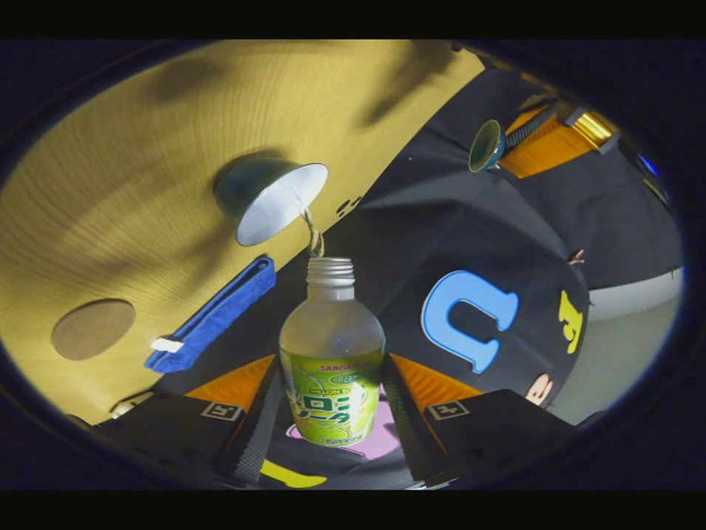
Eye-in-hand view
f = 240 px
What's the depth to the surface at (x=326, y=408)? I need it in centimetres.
The surface at (x=326, y=408) sits about 11.0 centimetres away.

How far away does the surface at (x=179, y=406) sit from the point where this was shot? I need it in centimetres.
Approximately 5.9 centimetres.

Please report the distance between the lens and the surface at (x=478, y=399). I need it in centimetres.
Approximately 7.6 centimetres.

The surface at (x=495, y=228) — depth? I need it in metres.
Maybe 0.586 metres.

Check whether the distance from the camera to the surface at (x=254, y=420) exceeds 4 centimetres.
yep

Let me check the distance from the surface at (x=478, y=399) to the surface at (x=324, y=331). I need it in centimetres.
Around 8.2 centimetres.

